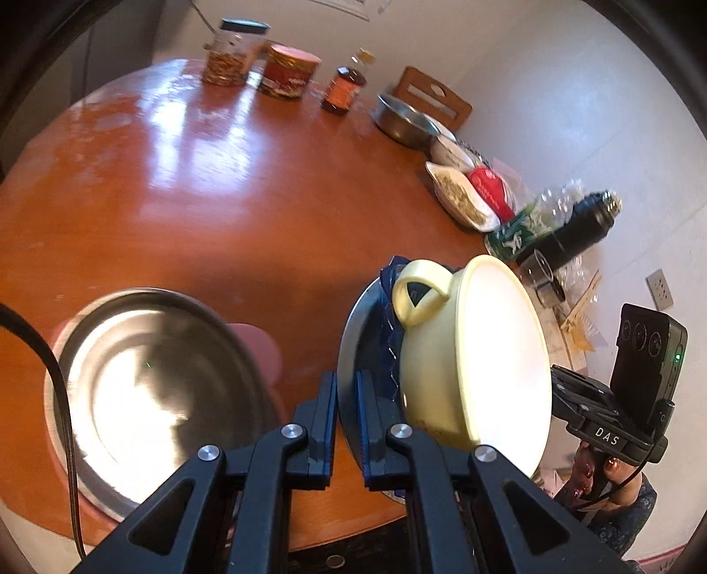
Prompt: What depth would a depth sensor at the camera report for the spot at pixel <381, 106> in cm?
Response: 45.5 cm

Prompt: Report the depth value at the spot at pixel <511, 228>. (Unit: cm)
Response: 41.1 cm

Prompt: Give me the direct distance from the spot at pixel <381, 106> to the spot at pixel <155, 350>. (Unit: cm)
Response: 58.5 cm

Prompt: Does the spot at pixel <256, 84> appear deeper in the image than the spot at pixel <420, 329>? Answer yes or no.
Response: yes

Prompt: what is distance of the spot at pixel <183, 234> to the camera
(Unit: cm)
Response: 19.7 cm

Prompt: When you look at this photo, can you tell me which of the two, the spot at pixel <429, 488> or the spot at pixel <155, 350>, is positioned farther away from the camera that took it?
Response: the spot at pixel <155, 350>

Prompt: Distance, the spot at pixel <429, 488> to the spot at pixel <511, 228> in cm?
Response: 48.5 cm

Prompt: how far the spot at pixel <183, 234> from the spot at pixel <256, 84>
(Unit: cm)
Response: 42.3 cm

